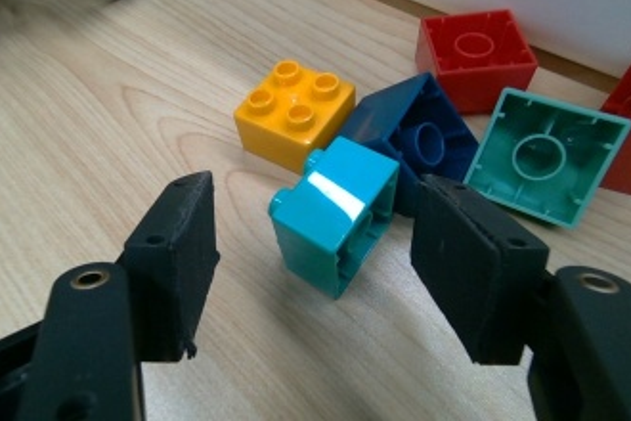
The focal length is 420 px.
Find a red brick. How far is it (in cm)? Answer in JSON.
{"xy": [477, 54], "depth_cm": 14.7}
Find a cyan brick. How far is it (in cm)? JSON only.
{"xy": [335, 213], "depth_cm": 10.2}
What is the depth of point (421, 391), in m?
0.105
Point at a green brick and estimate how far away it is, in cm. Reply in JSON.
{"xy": [545, 154], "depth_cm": 12.0}
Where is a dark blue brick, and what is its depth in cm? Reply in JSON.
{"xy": [417, 138], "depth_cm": 12.2}
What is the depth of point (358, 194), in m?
0.104
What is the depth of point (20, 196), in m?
0.162
